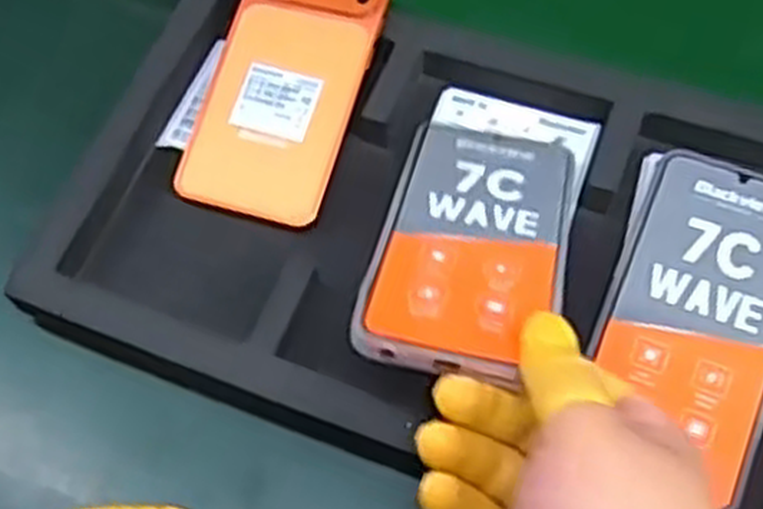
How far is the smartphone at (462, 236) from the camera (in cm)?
45.0
